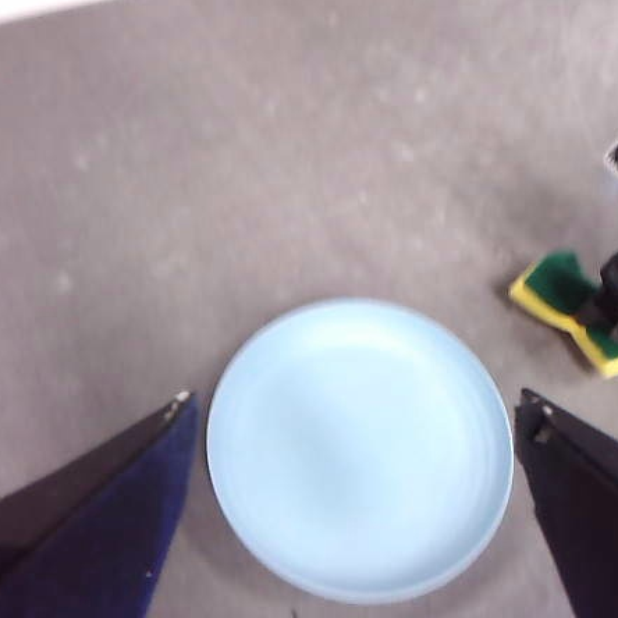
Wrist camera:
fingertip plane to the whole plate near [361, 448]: 0.25 m
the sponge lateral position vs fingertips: 0.16 m right
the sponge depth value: 0.50 m
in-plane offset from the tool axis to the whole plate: 0.00 m right and 0.19 m down
